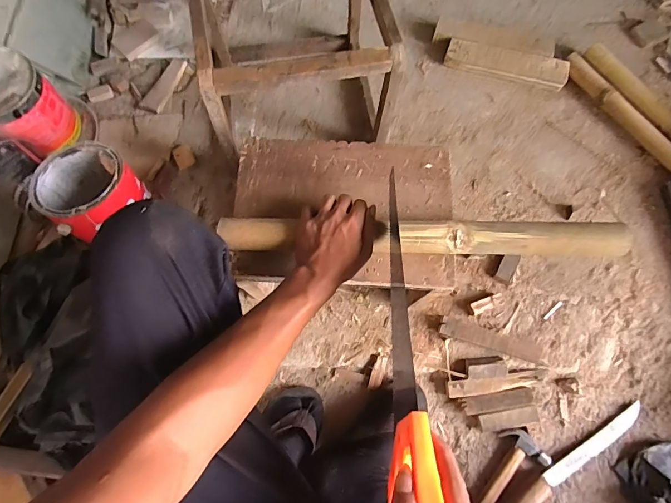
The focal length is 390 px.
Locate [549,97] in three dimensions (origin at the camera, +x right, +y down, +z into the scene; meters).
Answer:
(0.482, -0.347, 0.882)

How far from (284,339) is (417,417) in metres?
0.146

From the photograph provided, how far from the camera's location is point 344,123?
0.864 m

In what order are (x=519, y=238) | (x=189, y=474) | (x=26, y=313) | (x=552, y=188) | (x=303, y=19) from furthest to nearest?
(x=303, y=19) > (x=552, y=188) > (x=26, y=313) > (x=519, y=238) > (x=189, y=474)

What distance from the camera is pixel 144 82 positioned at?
0.881 metres

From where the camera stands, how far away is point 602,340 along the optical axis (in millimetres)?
741

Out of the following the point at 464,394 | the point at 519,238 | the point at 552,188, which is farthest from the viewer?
the point at 552,188

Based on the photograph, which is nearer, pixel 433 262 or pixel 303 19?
pixel 433 262

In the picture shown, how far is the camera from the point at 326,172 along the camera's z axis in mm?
588

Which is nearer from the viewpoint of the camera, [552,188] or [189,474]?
[189,474]

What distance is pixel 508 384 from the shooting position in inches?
28.15

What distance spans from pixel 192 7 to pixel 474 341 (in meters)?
0.735

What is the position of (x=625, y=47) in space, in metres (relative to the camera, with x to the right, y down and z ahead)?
(0.684, -0.483, 0.929)

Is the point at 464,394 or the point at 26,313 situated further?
the point at 464,394

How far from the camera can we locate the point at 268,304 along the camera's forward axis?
416 mm

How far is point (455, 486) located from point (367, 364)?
1.360ft

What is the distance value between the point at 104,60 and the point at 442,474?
1.053m

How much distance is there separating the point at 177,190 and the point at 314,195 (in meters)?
0.375

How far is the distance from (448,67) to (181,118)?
620 millimetres

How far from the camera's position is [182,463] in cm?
27.7

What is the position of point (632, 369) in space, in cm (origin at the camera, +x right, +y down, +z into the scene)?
(56.2, 22.3, 74.6)

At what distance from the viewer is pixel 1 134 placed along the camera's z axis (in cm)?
72.6

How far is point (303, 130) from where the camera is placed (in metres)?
0.854
